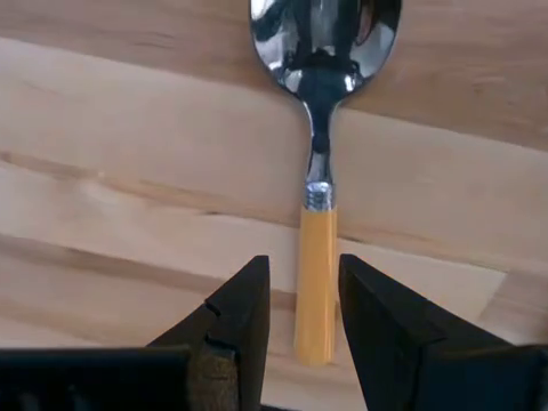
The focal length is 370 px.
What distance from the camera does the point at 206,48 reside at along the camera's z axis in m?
0.124

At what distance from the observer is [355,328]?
0.294 ft

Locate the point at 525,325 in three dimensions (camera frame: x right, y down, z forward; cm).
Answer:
(12.4, 6.0, 18.2)

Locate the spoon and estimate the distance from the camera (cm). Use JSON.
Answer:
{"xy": [317, 171], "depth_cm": 13.9}

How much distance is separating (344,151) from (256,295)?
8.0 centimetres

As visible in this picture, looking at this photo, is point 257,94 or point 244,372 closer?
point 244,372

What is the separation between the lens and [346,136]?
13.7 centimetres

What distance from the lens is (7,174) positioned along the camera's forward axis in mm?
158

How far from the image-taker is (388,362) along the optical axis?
2.81 inches

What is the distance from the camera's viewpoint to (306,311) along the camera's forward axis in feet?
0.542

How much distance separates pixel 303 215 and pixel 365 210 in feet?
0.089

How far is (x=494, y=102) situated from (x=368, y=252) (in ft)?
0.251

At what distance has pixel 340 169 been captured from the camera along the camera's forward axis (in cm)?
14.4

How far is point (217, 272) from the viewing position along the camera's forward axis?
0.179 metres

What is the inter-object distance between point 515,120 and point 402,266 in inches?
2.92

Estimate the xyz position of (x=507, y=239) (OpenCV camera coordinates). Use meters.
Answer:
(0.098, 0.014, 0.155)

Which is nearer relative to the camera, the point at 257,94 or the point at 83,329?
the point at 257,94

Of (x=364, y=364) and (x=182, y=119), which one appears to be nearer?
(x=364, y=364)
